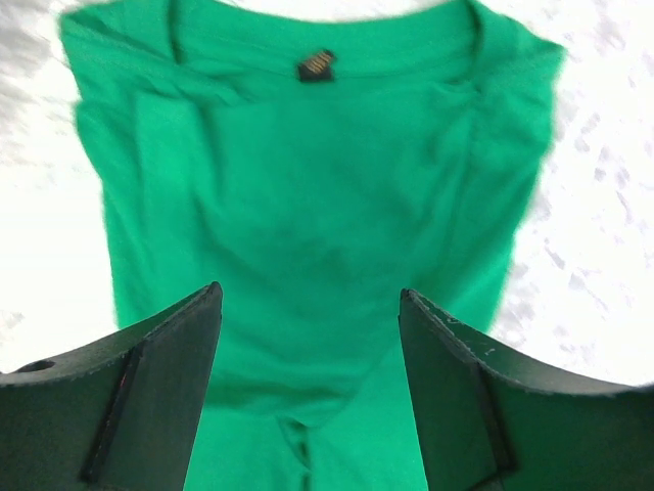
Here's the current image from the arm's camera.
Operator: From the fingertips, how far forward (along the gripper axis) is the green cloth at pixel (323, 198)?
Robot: 7.2 cm
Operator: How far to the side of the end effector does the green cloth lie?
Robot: 0.4 cm right
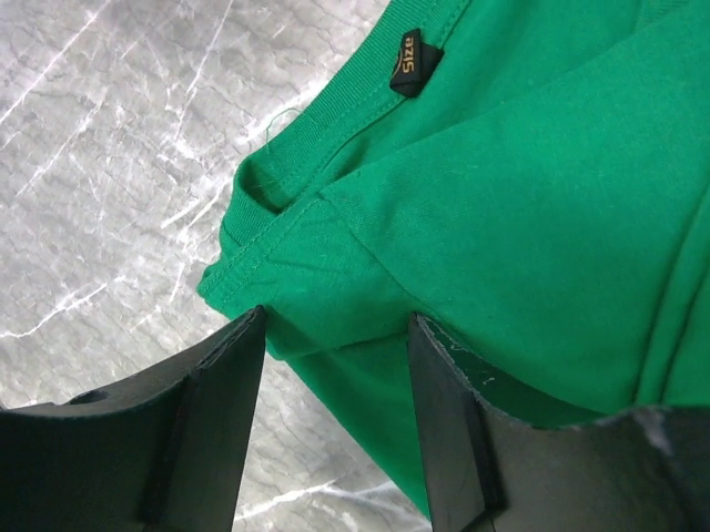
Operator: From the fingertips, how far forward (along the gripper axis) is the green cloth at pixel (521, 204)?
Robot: 1.8 cm
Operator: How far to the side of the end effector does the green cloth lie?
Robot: 5.7 cm right
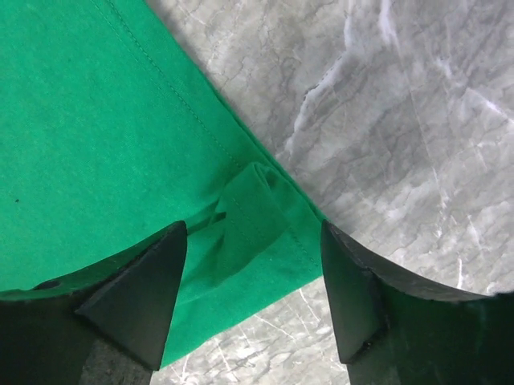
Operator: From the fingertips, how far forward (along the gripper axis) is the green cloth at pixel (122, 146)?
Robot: 3.6 cm
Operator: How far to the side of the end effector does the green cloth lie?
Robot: 6.6 cm left
